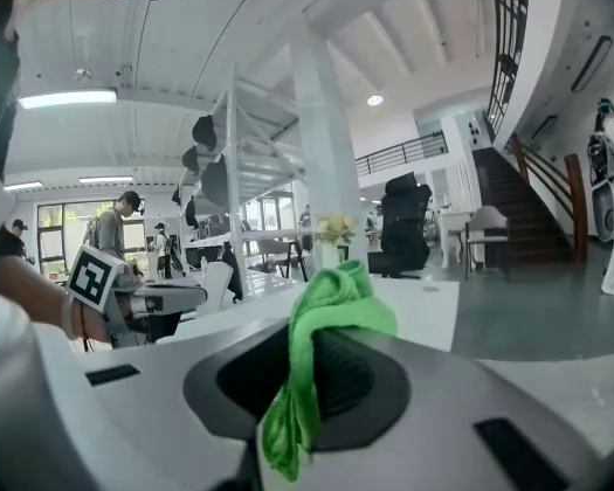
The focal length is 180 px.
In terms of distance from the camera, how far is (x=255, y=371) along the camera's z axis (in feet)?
0.242

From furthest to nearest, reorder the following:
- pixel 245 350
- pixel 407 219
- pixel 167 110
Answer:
pixel 167 110
pixel 407 219
pixel 245 350

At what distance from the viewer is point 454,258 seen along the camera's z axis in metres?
2.382

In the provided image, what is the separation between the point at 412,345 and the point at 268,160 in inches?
41.73

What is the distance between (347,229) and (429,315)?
0.378 m

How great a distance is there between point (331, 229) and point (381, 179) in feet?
19.163

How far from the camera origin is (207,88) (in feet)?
4.853

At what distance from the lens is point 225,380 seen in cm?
5.5

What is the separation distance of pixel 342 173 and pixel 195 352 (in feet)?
3.203

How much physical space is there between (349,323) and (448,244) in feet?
9.861

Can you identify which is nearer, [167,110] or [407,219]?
[407,219]

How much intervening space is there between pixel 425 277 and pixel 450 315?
2.139 metres

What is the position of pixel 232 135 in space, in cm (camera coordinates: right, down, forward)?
(-35.5, -51.8, 70.0)

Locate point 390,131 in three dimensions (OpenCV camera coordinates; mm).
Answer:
(2813, -3766, 4888)

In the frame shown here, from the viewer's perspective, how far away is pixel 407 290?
56.8 centimetres

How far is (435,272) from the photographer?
2.169 metres

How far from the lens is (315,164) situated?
934 millimetres

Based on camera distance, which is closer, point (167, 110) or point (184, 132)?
point (167, 110)

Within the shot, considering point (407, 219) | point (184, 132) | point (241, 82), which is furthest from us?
point (184, 132)

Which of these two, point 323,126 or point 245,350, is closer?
point 245,350

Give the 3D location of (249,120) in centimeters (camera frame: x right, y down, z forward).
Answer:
(-30.3, -65.3, 77.2)

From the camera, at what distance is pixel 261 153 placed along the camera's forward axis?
0.864m

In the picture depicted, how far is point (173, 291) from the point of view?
0.204 m
